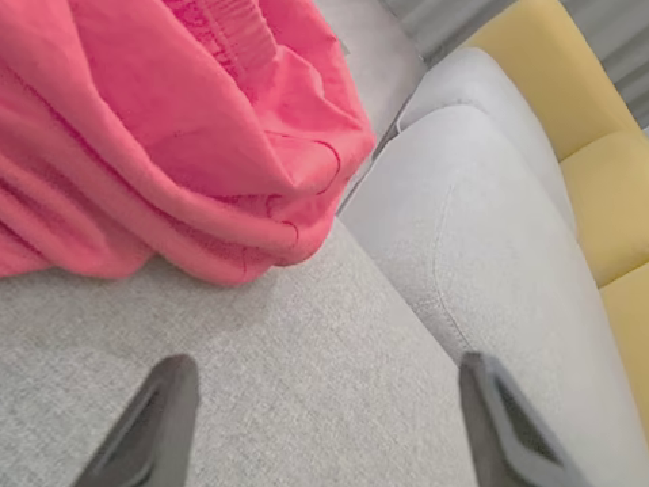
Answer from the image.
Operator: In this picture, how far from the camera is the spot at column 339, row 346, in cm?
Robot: 32 cm
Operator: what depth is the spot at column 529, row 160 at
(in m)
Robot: 1.75 m
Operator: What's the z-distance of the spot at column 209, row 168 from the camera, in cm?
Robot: 21 cm
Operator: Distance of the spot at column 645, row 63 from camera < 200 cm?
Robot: no
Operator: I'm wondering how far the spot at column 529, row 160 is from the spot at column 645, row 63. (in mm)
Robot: 2176 mm
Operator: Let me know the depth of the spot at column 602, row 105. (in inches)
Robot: 108 in
